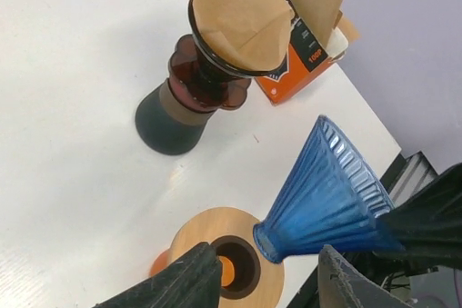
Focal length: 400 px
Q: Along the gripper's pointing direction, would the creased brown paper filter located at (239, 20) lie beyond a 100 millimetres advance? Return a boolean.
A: true
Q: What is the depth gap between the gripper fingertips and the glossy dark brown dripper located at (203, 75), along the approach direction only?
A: 292 millimetres
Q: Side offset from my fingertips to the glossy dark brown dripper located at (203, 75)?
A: 81 millimetres left
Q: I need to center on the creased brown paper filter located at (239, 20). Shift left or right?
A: left
